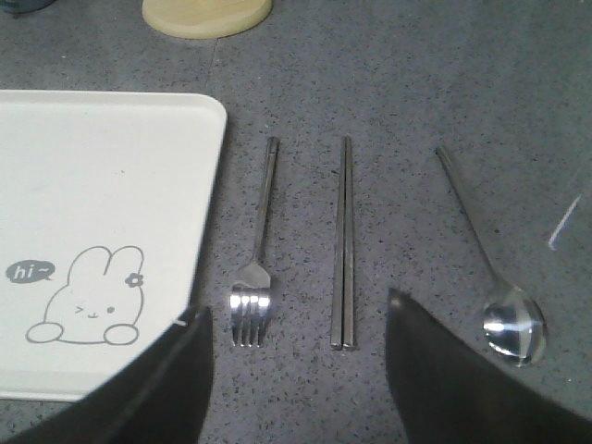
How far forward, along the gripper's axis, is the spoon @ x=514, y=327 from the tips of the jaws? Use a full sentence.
The forward distance from the fingertips along the gripper's axis to the spoon @ x=514, y=327 is 0.135 m.
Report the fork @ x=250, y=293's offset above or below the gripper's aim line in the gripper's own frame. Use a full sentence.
The gripper's vertical error to the fork @ x=250, y=293, expressed in its own frame, is 0.078 m down.
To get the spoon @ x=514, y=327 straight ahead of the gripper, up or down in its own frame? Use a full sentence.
To aim directly at the spoon @ x=514, y=327, the end effector must shift, in its own frame, down.
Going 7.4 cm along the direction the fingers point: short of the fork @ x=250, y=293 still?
Yes
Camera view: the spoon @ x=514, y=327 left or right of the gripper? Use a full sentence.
To grasp the spoon @ x=514, y=327, the jaws have to slide right.
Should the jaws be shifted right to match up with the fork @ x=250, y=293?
No
